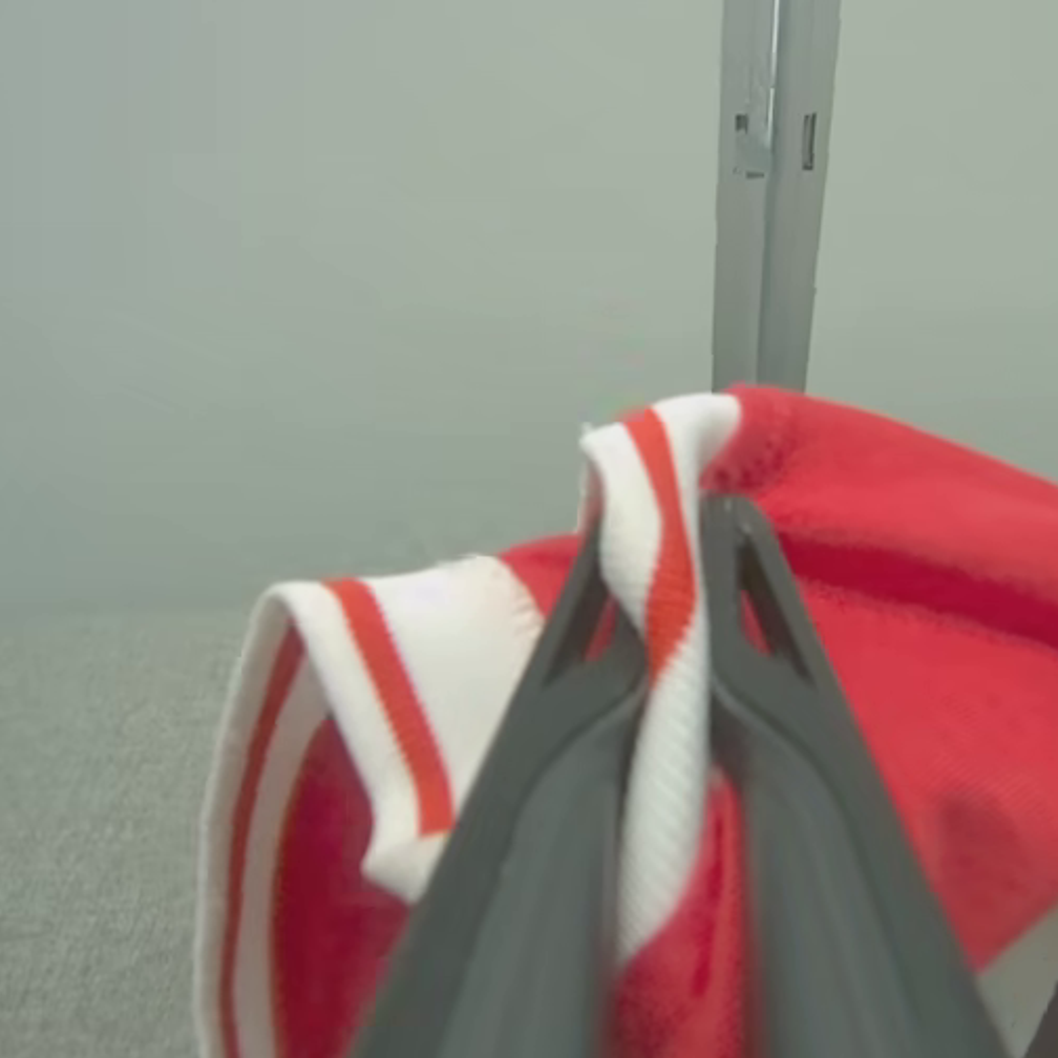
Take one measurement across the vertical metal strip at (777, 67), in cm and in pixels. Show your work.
Physical span: about 6.9 cm
Edges: (721, 66), (835, 69)
Span in the image = sqrt((835 - 721)^2 + (69 - 66)^2) = 114 px
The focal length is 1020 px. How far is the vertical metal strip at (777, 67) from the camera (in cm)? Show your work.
Depth = focal length * physical span / span in the image = 1020 * 6.9 / 114 = 61.7 cm
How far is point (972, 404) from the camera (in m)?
0.74
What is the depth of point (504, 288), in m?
0.64
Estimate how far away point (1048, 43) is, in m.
0.64
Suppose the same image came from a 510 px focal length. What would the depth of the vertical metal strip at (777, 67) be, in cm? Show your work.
Depth = focal length * physical span / span in the image = 510 * 6.9 / 114 = 30.9 cm
